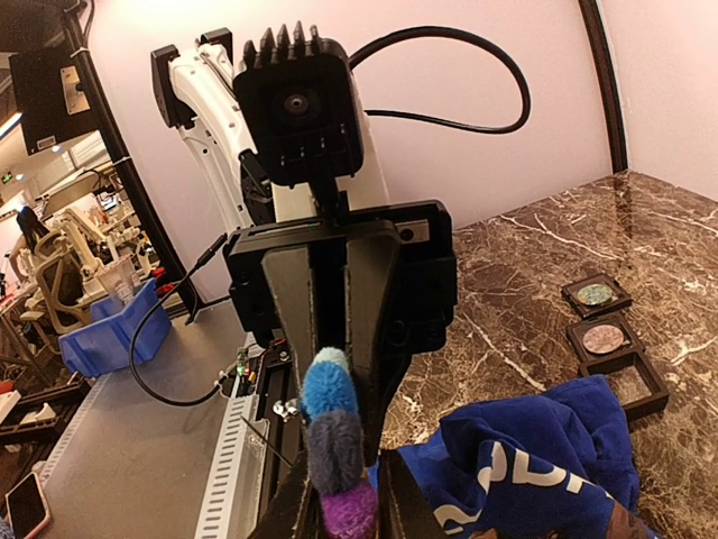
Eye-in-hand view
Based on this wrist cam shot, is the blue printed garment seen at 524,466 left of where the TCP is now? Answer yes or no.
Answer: No
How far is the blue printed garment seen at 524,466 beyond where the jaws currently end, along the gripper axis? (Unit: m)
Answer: Approximately 0.033 m
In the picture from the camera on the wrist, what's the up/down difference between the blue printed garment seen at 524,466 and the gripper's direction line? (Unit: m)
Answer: Down by 0.057 m
